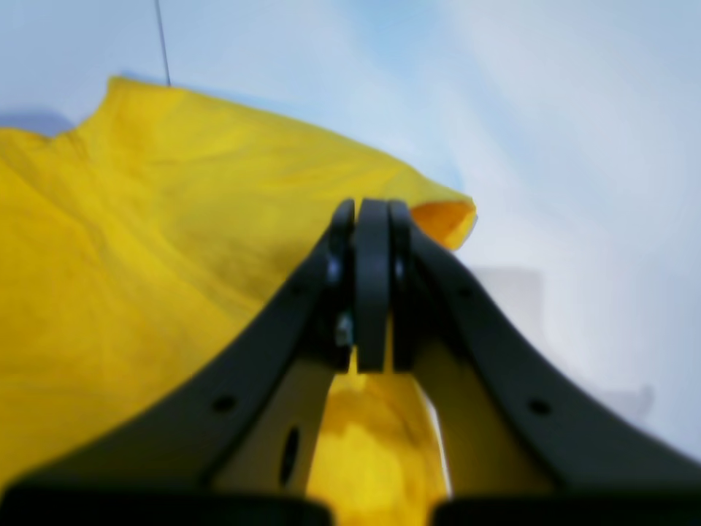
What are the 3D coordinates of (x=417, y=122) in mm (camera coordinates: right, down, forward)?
(35, -72, 204)

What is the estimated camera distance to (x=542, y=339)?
201mm

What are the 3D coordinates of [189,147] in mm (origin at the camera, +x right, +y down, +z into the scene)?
(-80, -58, 207)

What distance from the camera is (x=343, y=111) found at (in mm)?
211

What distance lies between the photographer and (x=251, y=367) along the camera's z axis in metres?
0.067

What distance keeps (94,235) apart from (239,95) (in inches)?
4.21

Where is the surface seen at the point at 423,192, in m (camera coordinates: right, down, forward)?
(0.037, -0.035, 0.198)

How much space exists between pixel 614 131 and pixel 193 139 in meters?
0.207

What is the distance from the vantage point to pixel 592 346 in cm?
19.5

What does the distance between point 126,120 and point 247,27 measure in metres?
0.082

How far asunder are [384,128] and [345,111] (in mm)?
23

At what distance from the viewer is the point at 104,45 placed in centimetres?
23.8

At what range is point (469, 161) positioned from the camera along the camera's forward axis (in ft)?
0.656

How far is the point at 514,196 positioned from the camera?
197 mm

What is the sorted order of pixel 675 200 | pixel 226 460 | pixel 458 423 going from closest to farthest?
1. pixel 226 460
2. pixel 458 423
3. pixel 675 200

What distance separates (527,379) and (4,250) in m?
0.271

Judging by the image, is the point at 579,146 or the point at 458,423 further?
the point at 579,146

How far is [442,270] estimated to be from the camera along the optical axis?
8.7 centimetres

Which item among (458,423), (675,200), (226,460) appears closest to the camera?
(226,460)

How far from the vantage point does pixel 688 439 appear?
18.9 cm

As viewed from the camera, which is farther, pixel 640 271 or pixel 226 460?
pixel 640 271

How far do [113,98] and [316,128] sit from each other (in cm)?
12.0
